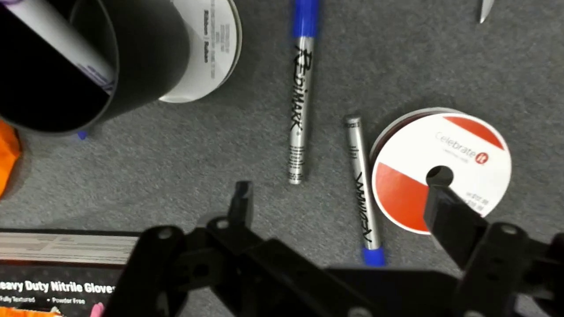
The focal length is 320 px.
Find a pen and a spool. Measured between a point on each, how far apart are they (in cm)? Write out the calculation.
Pen: pixel (62, 44), depth ≈ 16.3 cm
Spool: pixel (215, 48), depth ≈ 23.5 cm
Gap in the image plane ≈ 6.6 cm
Depth gap = 23.5 - 16.3 = 7.2 cm
Distance = √(gap in the image plane² + depth gap²) = √(6.6² + 7.2²) = 9.8 cm
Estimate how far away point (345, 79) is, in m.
0.259
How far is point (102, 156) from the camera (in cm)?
29.7
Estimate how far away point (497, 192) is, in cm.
26.2
